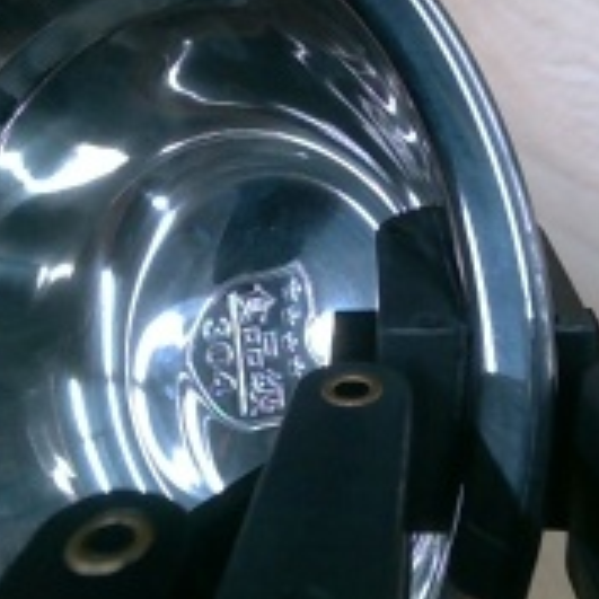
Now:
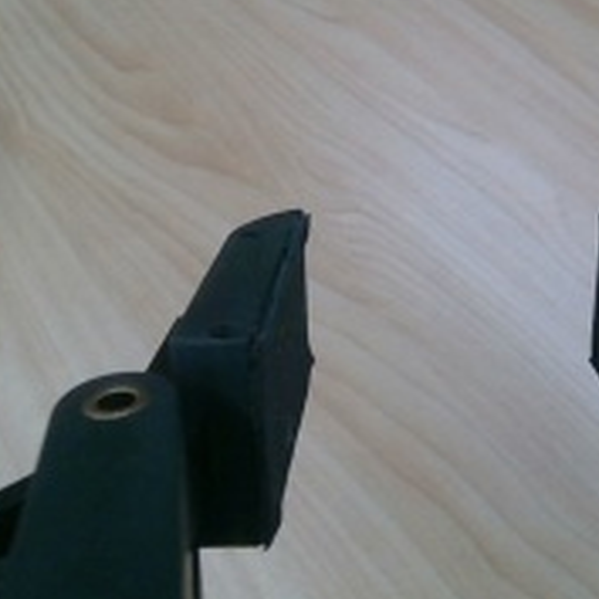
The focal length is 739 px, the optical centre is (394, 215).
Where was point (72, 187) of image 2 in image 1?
hidden
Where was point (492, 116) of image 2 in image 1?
out of view
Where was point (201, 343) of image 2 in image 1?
on the gripper
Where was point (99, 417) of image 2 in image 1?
on the gripper
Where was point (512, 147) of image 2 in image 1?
out of view
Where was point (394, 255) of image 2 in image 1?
out of view
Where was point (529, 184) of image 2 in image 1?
out of view
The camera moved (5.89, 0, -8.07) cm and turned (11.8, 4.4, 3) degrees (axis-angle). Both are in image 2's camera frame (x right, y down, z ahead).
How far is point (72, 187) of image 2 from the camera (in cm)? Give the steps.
In image 1: hidden, so can't triangulate
Depth by eye ≈ 35.7 cm
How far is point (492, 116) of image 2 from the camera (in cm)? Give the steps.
In image 1: out of view, so can't triangulate
Depth by eye ≈ 35.6 cm
